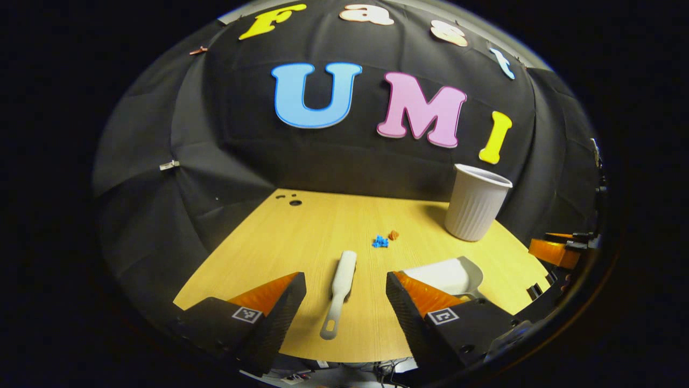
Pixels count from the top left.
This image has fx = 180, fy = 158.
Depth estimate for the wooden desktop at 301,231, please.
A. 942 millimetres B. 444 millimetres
B
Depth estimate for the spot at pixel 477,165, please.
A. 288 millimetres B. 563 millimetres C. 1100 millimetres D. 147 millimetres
B
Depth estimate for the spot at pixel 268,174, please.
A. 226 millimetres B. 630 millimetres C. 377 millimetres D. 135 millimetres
B
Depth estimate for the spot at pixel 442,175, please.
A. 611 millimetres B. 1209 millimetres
A
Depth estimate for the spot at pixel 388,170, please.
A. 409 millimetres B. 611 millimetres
B
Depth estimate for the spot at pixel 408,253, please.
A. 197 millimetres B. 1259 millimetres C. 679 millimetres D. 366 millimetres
D
